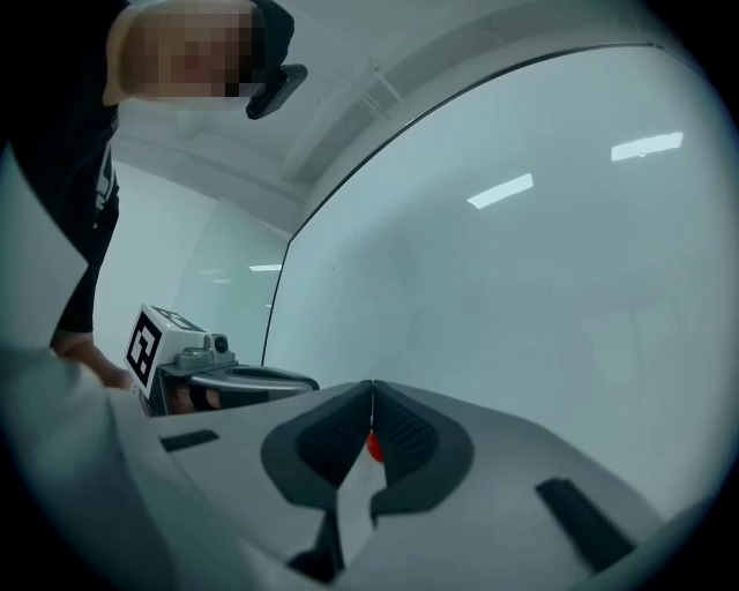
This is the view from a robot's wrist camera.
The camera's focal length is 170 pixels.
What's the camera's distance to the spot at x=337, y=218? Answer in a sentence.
In camera coordinates, the spot at x=337, y=218 has a depth of 13.9 inches.
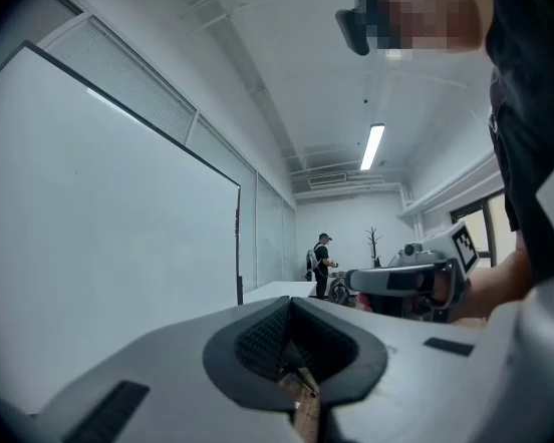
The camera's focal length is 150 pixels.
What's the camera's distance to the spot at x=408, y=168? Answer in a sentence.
In camera coordinates, the spot at x=408, y=168 has a depth of 121.8 inches.
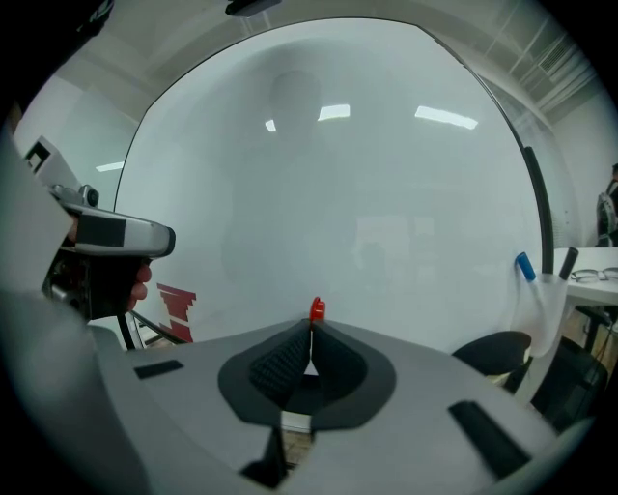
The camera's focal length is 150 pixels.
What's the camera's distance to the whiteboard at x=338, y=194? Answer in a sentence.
In camera coordinates, the whiteboard at x=338, y=194 has a depth of 6.8 inches.
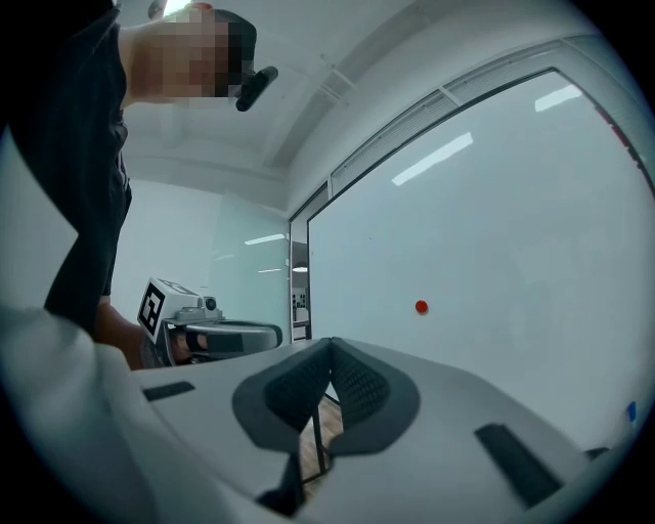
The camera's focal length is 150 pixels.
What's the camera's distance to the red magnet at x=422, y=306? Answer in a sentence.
In camera coordinates, the red magnet at x=422, y=306 has a depth of 13.4 inches.
